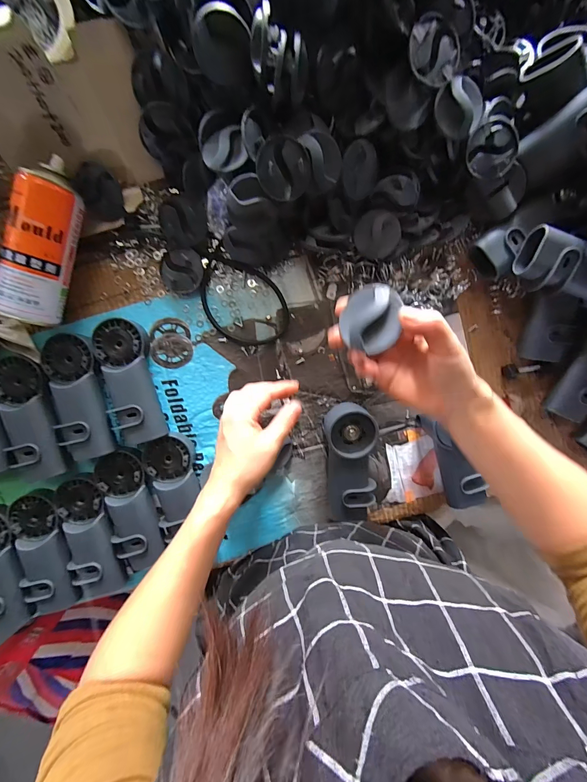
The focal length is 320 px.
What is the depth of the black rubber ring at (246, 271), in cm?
42.9
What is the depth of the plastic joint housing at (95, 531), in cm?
43.2
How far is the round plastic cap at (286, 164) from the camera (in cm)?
33.8
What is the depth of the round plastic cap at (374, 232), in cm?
40.4
